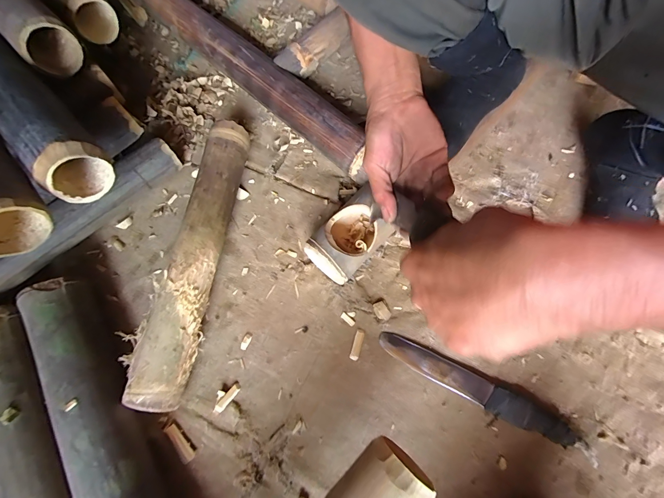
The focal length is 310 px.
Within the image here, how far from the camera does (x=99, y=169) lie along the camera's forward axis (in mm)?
363

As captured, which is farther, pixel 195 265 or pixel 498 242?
pixel 195 265

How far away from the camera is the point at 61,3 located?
1.442 ft

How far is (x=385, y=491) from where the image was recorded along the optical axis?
26.0cm

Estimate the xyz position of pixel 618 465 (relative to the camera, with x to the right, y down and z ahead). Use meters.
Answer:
(0.355, 0.267, 0.385)

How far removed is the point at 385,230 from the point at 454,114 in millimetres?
179

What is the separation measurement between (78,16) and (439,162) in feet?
1.79

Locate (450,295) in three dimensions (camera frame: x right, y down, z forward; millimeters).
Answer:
(74, 29, 195)

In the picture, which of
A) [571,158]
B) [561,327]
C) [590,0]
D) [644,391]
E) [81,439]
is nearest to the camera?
[561,327]

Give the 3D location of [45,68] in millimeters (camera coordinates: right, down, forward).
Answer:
(-365, -230, 396)

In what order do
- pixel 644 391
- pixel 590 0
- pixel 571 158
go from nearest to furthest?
pixel 590 0, pixel 644 391, pixel 571 158

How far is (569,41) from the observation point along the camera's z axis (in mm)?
311

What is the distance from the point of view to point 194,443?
1.346 ft

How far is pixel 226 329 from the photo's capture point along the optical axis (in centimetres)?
45.5

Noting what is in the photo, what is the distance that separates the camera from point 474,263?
173 millimetres

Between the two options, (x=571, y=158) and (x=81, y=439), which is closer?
(x=81, y=439)

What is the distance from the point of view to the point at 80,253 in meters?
0.48

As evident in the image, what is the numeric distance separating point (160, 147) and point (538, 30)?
0.50 m

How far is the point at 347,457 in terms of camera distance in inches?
15.72

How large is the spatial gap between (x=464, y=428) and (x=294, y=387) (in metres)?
0.23

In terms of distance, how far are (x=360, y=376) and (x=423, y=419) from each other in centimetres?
9.6

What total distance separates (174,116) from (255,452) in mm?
552

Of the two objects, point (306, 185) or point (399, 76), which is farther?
point (306, 185)
